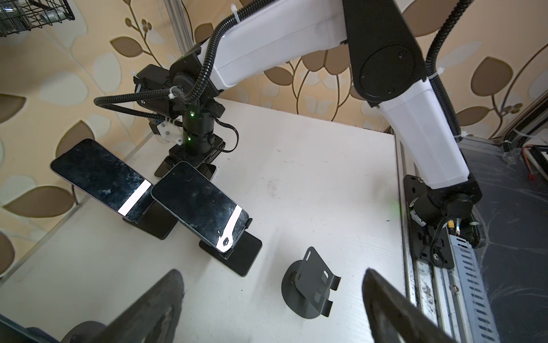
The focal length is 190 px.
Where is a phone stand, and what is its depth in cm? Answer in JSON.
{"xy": [309, 280], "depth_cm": 27.7}
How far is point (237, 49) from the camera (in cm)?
23.1
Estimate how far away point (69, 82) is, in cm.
40.4
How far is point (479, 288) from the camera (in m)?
0.341
